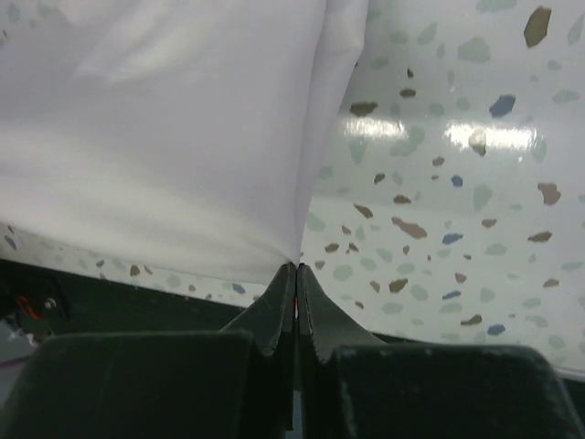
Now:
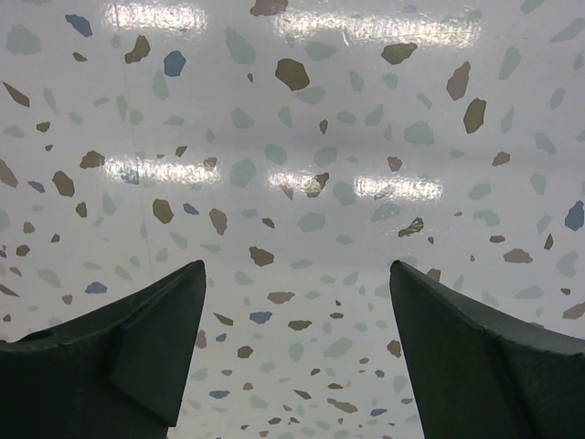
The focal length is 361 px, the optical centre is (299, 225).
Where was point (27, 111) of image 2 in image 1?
out of view
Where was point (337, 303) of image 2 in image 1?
[409, 73]
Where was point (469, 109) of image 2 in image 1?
out of view
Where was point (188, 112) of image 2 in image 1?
out of view
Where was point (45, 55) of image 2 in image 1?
out of view
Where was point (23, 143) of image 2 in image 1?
out of view
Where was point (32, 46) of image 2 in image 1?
out of view
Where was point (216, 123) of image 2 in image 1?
out of view
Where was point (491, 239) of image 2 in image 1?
out of view
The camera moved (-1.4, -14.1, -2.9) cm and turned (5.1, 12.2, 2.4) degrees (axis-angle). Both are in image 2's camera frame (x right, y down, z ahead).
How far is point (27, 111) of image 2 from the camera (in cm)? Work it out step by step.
Same point in image 1: out of view, so can't triangulate
Estimated depth ≈ 23.0 cm
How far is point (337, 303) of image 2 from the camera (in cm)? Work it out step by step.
Same point in image 1: (409, 73)
Lens distortion: small
Without the rotation = (409, 73) rotated by (-5.1, -12.2, -2.4) degrees = (322, 112)
Shift in y = 112 − 303 = -191 px
Pixels from centre = 112 − 225 = -113 px
Depth = (focal length × move down − pixels from centre × move ahead) / shift = (361 × (-14.1) − (-113) × (-2.9)) / (-191) = (-5090.1 − 327.7) / (-191) = -5417.8 / (-191) = 28.4 cm
